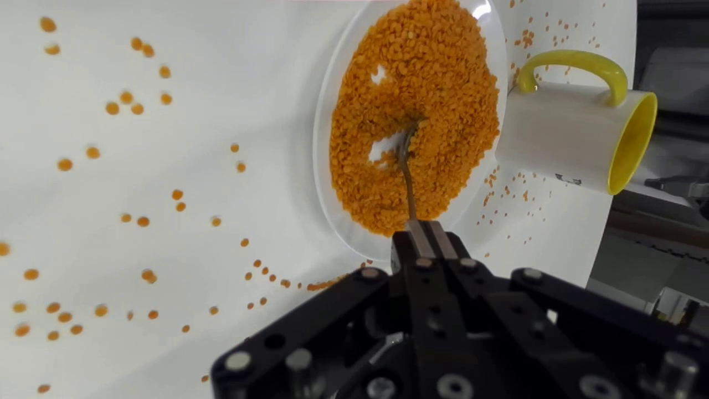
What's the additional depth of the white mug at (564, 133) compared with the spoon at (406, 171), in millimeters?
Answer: 47
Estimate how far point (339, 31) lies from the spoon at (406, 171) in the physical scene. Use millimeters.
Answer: 94
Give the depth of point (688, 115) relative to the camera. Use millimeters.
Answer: 1506
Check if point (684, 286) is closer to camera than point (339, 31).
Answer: Nope
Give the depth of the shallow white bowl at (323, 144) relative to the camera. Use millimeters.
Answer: 204
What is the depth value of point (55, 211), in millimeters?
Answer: 143
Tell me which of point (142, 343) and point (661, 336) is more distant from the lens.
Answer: point (142, 343)
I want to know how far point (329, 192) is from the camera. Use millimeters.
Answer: 215
